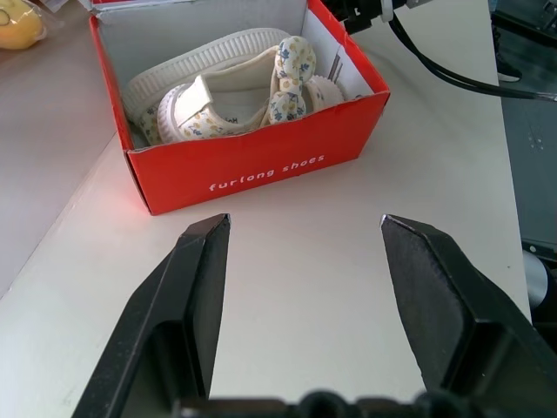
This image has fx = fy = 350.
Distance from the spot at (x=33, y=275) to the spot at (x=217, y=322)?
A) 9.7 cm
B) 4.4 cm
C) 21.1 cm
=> C
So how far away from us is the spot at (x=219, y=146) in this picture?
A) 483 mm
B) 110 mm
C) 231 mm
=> C
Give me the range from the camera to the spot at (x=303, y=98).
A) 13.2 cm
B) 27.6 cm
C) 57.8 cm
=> B
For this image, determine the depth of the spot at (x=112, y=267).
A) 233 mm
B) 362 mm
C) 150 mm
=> A
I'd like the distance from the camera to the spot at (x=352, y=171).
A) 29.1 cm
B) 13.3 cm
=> A
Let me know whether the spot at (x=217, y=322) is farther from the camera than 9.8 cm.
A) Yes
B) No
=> B
